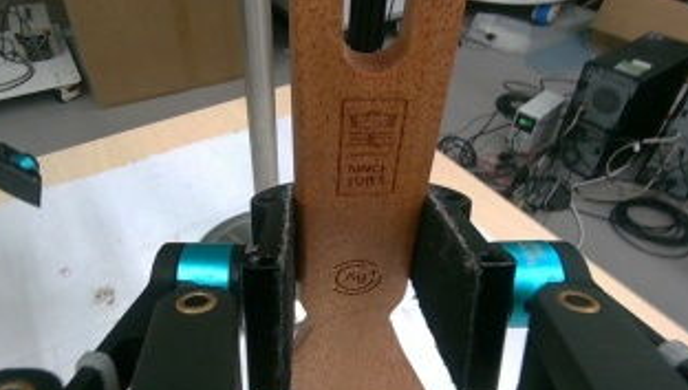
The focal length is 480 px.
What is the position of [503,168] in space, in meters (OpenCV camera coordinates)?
(0.521, -0.086, 1.625)

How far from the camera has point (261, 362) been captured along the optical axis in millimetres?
78

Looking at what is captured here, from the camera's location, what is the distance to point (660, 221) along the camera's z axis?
1.481 metres

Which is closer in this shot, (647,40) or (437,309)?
(437,309)

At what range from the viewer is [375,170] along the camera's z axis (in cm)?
9.0

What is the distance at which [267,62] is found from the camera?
29.4 centimetres

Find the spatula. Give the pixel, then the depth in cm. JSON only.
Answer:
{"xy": [358, 230], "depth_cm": 9.5}

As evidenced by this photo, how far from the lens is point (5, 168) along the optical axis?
0.292 meters

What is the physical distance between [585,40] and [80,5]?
229.8 centimetres

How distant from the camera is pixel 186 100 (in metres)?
1.845

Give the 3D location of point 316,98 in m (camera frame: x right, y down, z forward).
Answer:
(-0.005, -0.016, 0.081)

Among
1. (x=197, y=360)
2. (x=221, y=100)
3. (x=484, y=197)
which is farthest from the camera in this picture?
(x=221, y=100)

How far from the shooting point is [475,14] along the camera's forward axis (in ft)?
8.675

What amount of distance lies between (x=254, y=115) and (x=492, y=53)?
88.91 inches

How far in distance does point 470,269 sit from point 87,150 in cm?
59.4

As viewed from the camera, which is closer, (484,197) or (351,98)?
(351,98)

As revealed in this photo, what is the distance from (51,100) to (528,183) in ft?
5.804

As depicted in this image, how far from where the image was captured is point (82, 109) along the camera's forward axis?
1.755m
